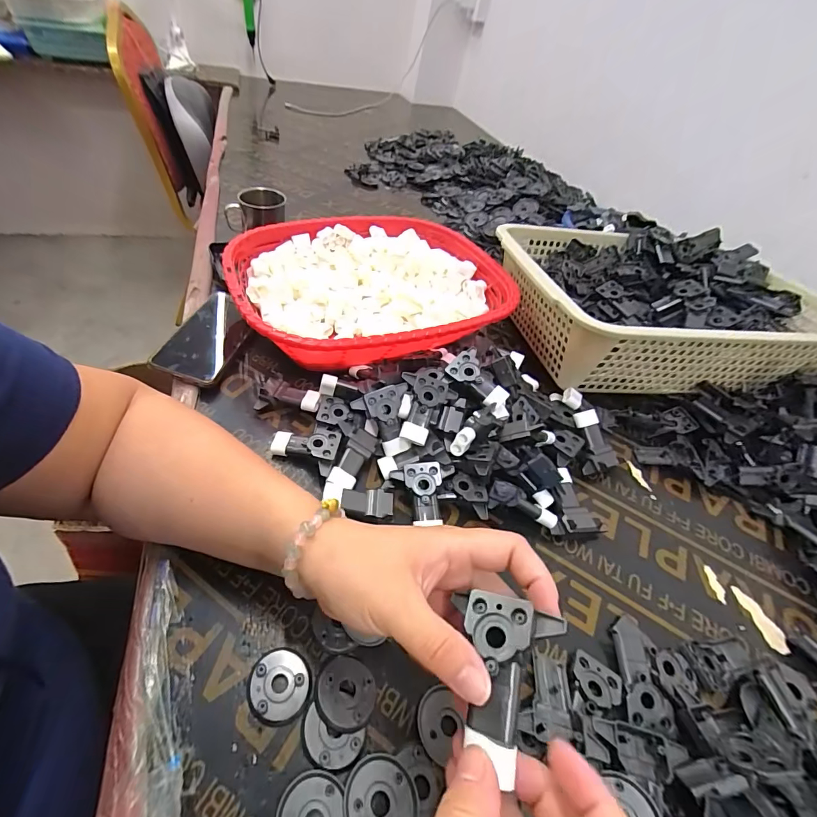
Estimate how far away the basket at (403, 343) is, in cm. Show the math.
Opposite edges: (242, 318), (500, 266)
True size ≈ 35.0 cm
Size in the image = sqrt((500 - 242)^2 + (318 - 266)^2) = 263 px
Focal length ≈ 410 px
Distance = focal length * true size / size in the image = 410 * 35.0 / 263 = 54.6 cm
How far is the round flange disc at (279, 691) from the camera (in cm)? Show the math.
Opposite edges: (278, 648), (278, 726)
True size ≈ 5.3 cm
Size in the image = 726 - 648 = 78 px
Distance = focal length * true size / size in the image = 410 * 5.3 / 78 = 27.9 cm
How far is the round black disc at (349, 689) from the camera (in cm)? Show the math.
Opposite edges: (345, 655), (345, 733)
True size ≈ 5.3 cm
Size in the image = 733 - 655 = 78 px
Distance = focal length * true size / size in the image = 410 * 5.3 / 78 = 27.9 cm
